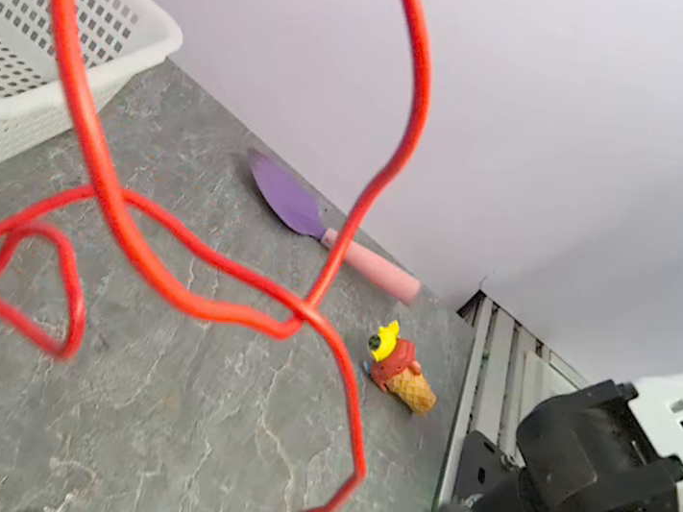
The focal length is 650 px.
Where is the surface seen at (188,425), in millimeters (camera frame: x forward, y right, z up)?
(416, -100, -100)

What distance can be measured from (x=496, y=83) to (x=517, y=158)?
78 millimetres

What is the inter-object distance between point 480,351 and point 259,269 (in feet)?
0.854

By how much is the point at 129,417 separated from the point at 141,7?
0.323 metres

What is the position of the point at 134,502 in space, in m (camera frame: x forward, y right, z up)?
(0.361, -0.117, -0.127)

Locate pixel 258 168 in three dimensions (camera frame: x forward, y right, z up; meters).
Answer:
(0.643, -0.086, 0.083)

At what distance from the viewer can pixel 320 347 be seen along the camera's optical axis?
1.791 ft

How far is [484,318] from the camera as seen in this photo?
2.465ft

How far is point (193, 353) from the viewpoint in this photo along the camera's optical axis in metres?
0.455

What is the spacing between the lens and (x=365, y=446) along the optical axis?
0.506 metres

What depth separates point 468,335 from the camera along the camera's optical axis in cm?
70.8

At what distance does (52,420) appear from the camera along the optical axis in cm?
35.6

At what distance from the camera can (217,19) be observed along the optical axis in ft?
2.395

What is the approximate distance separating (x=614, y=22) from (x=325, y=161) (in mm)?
313

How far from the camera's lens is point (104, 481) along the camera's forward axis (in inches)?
14.05

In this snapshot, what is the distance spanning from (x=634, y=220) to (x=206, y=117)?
0.444m

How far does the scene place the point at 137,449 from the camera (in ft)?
1.254
